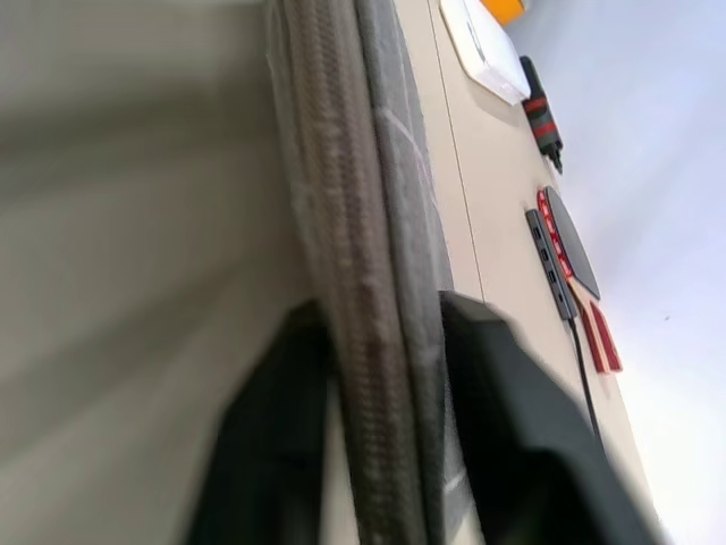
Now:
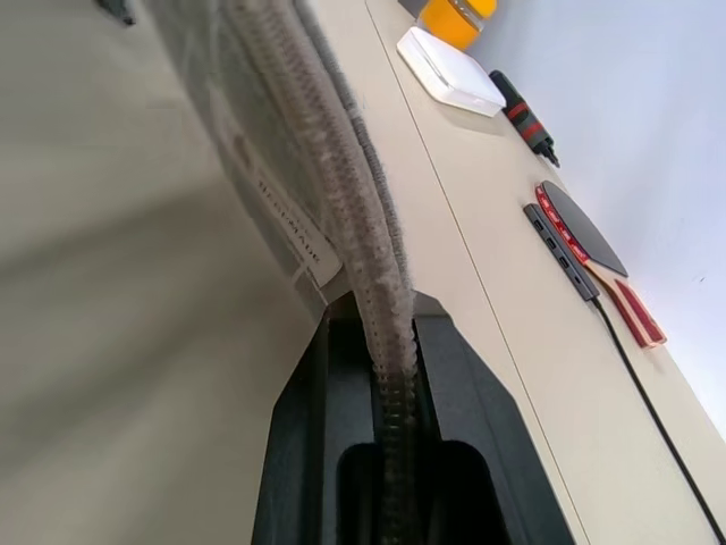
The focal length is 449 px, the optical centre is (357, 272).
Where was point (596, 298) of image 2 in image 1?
[573, 318]
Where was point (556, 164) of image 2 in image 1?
[559, 170]
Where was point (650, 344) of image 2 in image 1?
[607, 371]
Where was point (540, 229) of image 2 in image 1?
[537, 238]
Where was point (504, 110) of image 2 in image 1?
[523, 102]
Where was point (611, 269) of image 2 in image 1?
[588, 290]
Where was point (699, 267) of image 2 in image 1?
[666, 306]
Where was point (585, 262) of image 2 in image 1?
[569, 279]
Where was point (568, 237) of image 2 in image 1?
[559, 251]
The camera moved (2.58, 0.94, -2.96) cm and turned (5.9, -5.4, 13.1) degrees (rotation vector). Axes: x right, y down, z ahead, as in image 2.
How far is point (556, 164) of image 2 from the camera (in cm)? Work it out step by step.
Match in image 1: (559, 170)
Lens distortion: small
Without the rotation = (559, 170) rotated by (-5.9, 5.4, -13.1) degrees = (582, 165)
Shift in x = 582 - 556 = 26 px
Pixels from centre = 582 - 357 = 225 px
Depth = (focal length * move right - pixels from centre * move ahead) / shift = (449 * 2.58 - 225 * (-2.96)) / 26 = (1158.42 - (-666)) / 26 = 1824.42 / 26 = 70.2 cm
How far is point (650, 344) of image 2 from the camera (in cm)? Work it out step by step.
Match in image 1: (607, 371)
Lens distortion: small
Without the rotation = (607, 371) rotated by (-5.9, 5.4, -13.1) degrees = (695, 358)
Shift in x = 695 - 650 = 45 px
Pixels from centre = 695 - 357 = 338 px
Depth = (focal length * move right - pixels from centre * move ahead) / shift = (449 * 2.58 - 338 * (-2.96)) / 45 = (1158.42 - (-1000.48)) / 45 = 2158.9 / 45 = 48.0 cm
